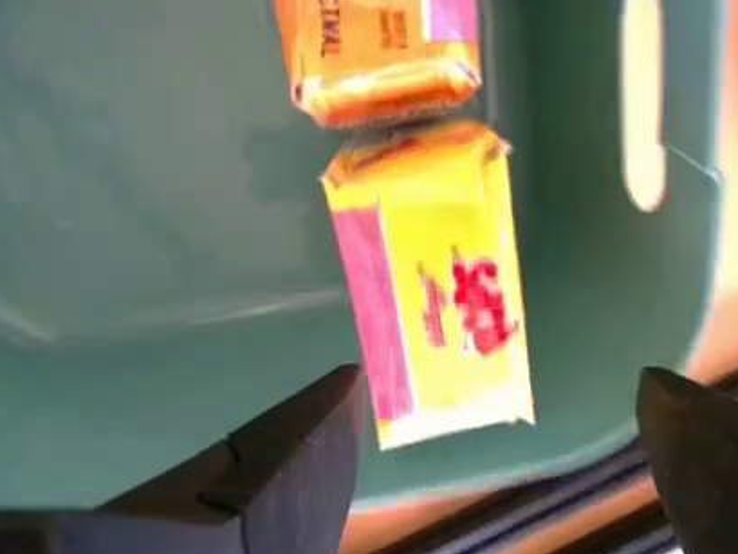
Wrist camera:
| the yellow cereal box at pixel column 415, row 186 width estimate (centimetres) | 4 |
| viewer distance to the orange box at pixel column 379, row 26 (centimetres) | 11 |
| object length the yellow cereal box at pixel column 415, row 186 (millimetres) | 67 |
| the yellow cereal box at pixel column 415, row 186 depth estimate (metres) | 0.12 |
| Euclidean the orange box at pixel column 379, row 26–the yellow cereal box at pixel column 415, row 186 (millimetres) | 31 |
